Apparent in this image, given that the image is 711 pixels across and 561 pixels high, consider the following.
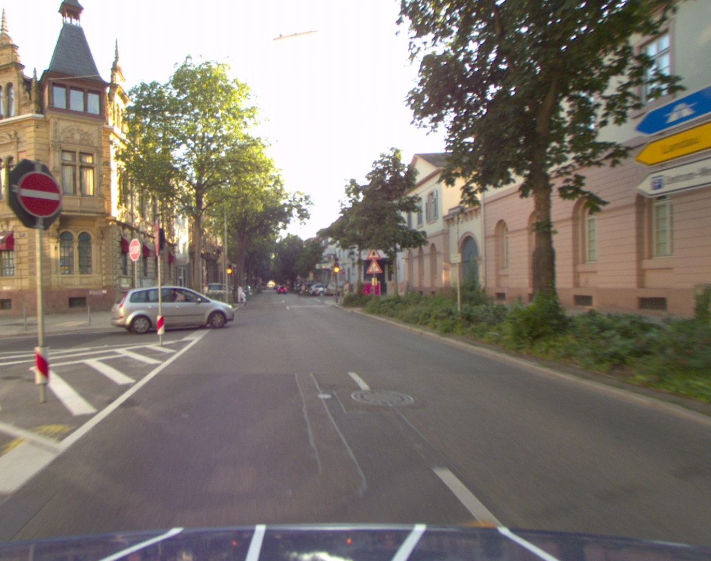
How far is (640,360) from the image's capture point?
8758 millimetres

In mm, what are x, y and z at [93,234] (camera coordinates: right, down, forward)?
(-13937, -2446, 22634)

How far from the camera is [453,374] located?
9066 mm

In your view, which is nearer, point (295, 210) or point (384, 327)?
point (384, 327)

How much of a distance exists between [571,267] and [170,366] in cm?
1603

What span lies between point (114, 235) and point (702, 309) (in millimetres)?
23632

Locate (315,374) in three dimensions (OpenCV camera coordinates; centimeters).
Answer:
(-81, 169, 840)

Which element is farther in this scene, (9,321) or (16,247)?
(16,247)

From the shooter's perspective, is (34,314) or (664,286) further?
(34,314)

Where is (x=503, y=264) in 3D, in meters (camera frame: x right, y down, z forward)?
(6.96, -0.76, 25.74)

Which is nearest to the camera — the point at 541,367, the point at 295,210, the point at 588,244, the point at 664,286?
the point at 541,367

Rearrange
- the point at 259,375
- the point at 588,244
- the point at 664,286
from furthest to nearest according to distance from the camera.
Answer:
1. the point at 588,244
2. the point at 664,286
3. the point at 259,375

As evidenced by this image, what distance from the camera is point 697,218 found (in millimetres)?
14759

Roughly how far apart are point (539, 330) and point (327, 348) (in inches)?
185

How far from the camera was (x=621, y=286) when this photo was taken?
57.2 ft

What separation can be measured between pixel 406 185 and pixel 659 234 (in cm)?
1006

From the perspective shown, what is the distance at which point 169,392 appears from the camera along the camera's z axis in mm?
6766

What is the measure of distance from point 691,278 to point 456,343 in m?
6.81

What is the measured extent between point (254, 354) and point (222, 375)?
207 cm

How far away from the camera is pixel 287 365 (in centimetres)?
930

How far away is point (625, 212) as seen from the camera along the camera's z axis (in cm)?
1720

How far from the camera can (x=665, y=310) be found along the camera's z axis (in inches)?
625

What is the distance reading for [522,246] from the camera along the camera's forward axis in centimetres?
2335
